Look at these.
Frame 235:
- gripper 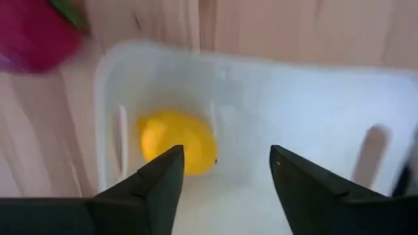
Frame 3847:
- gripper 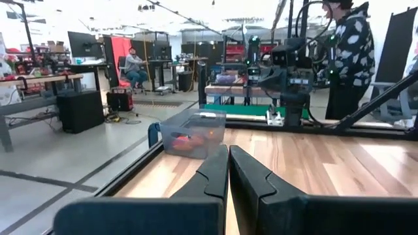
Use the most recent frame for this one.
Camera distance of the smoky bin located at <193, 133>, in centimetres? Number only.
51.8
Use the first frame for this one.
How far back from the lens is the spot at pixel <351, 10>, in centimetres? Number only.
19.1
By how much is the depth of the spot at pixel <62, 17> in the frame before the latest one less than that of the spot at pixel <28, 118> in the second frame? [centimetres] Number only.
318.6
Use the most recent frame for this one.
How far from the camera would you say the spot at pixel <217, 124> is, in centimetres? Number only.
71.5
